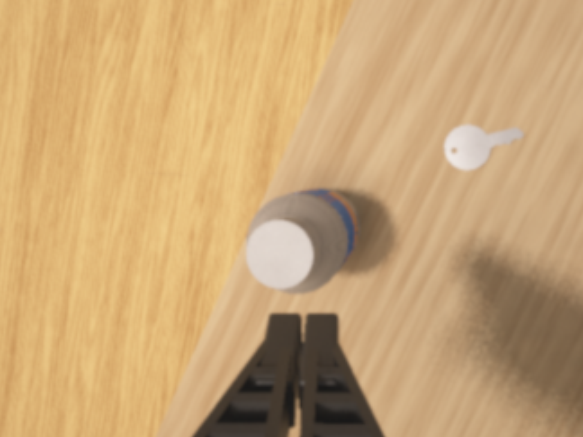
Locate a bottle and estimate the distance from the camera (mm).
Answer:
(301,240), 247 mm

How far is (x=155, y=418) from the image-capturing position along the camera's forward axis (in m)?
0.39

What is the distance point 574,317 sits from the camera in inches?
12.71

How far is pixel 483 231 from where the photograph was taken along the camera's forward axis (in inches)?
12.98

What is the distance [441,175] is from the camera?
33.2 centimetres

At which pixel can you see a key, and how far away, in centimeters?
[475,144], 32.3 centimeters

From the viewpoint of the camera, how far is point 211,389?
37.8 cm

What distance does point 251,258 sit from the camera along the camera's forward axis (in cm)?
25.3

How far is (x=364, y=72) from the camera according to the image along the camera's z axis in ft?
1.10
